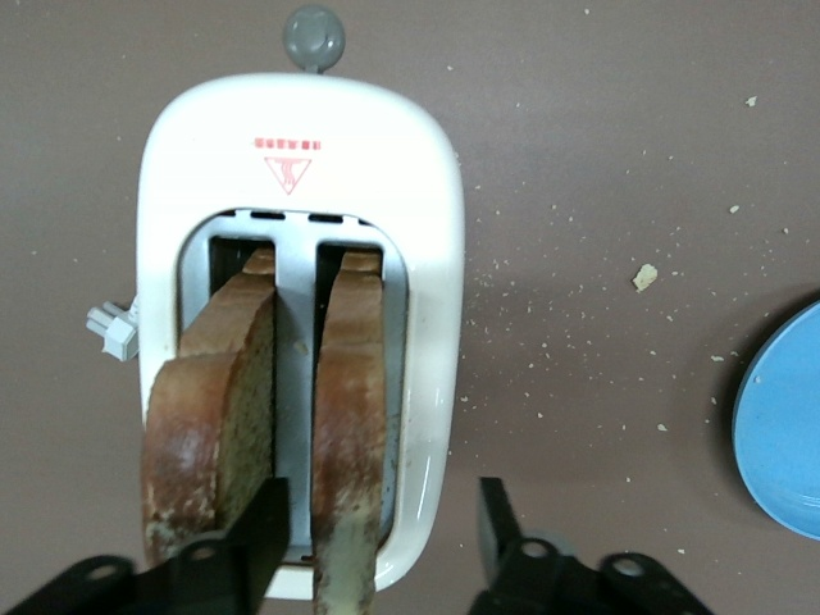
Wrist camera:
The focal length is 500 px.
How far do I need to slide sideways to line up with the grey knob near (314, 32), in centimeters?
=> 2.8 cm to the left
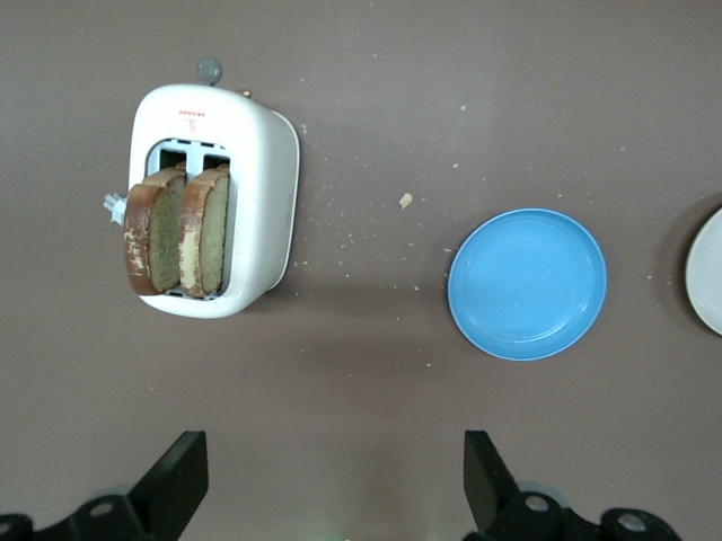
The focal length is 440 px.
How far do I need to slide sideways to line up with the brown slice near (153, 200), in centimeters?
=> 16.1 cm to the left
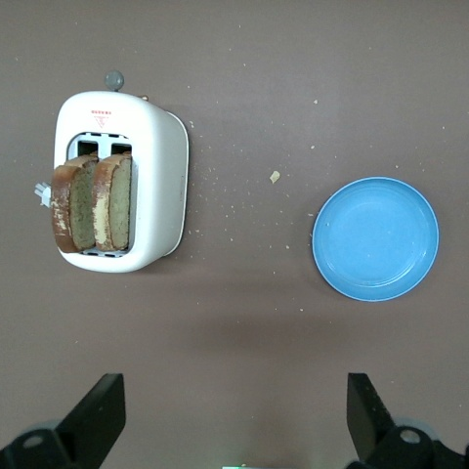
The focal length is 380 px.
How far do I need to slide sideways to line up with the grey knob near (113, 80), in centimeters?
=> 16.9 cm to the left
